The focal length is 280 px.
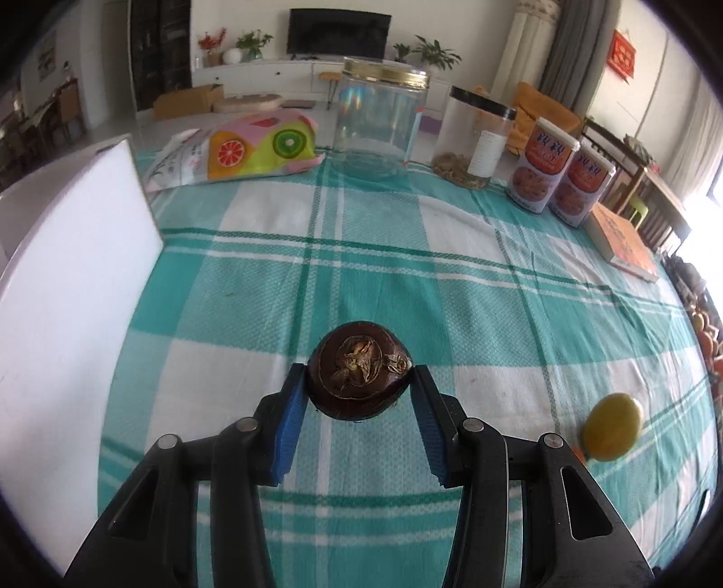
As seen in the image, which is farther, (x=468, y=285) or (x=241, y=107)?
(x=241, y=107)

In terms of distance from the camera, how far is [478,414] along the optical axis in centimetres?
14.6

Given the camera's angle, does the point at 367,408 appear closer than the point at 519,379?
Yes

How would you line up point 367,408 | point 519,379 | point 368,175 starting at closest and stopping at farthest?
1. point 367,408
2. point 519,379
3. point 368,175

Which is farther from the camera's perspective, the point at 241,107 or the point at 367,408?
the point at 241,107

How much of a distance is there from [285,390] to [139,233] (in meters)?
0.159

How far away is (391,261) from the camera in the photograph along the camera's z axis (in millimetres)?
208

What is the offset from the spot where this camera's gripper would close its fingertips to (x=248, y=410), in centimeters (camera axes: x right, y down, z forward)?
(-5.7, 2.4, 0.0)

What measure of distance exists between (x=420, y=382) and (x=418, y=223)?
0.176 meters

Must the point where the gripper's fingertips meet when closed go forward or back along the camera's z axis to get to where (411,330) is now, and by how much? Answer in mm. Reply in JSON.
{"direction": "forward", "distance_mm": 44}

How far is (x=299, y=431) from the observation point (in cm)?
9.1

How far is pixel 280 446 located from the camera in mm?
68

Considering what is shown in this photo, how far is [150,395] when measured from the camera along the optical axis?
122mm

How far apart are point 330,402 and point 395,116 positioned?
263mm

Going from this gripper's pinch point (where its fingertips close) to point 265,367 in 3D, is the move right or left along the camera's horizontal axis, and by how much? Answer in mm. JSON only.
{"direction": "left", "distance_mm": 52}

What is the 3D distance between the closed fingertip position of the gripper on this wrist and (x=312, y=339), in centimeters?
4.2

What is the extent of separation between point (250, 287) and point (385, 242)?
0.358 feet

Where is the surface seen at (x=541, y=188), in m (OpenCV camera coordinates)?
(0.229, -0.139, 0.273)

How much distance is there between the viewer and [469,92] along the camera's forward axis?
0.750 feet

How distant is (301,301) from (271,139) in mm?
179

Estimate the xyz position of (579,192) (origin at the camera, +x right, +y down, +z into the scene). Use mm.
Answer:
(306, -148, 273)

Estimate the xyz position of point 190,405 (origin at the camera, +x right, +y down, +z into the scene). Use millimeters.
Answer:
(-92, 58, 125)

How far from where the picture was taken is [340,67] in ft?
5.596

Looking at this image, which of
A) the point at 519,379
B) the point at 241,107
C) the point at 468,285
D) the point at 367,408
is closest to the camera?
the point at 367,408

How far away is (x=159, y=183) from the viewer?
21.7cm

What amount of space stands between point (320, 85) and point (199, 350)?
8.247ft

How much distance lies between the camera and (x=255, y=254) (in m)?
0.193
